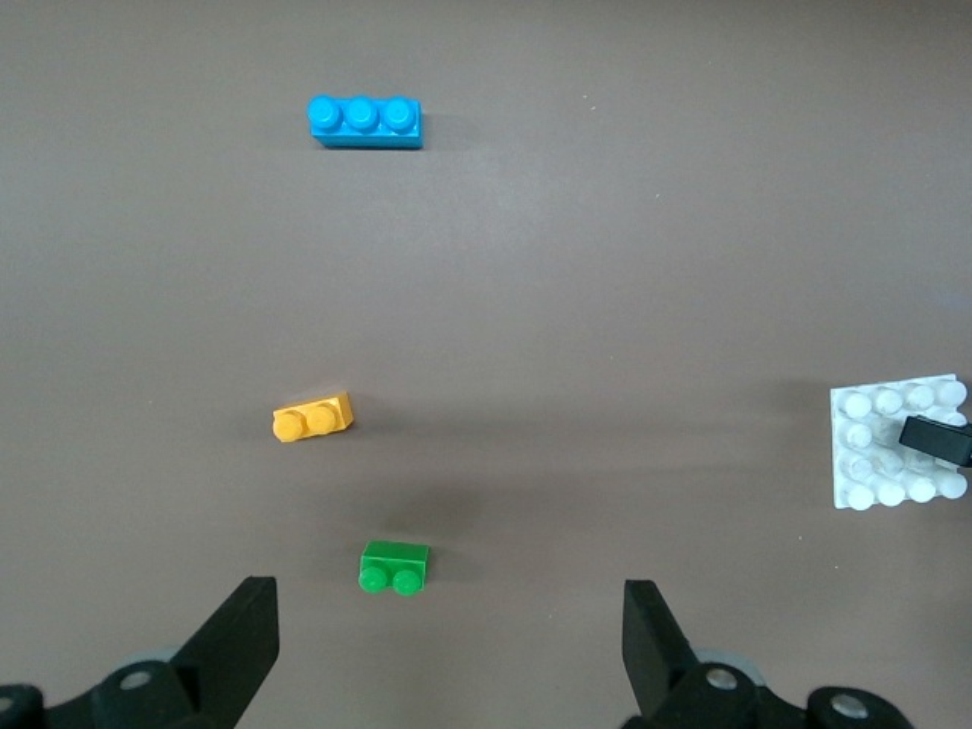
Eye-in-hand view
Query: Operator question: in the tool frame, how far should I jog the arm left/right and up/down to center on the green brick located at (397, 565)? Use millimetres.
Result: left by 80 millimetres / down by 159 millimetres
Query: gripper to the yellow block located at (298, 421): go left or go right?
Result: left
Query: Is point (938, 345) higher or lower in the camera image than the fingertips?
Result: higher
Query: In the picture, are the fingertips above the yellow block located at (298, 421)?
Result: no
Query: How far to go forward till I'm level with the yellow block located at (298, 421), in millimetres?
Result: approximately 369 millimetres
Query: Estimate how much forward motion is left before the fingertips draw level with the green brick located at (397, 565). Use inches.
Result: approximately 15.3 inches
